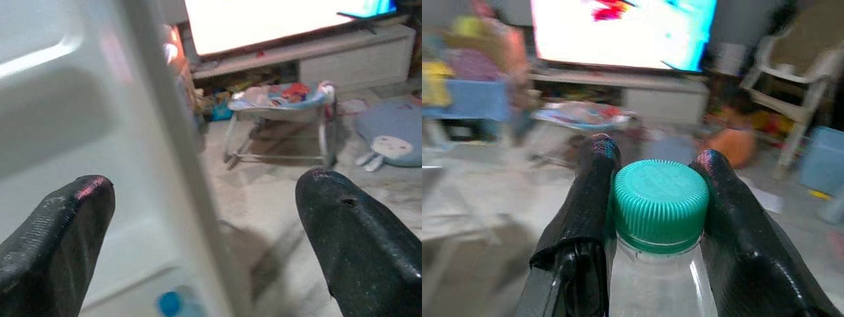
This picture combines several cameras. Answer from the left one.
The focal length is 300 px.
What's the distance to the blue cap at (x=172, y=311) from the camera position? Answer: It's roughly 37 cm from the lens.
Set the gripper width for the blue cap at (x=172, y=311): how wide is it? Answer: Probably around 3 cm.
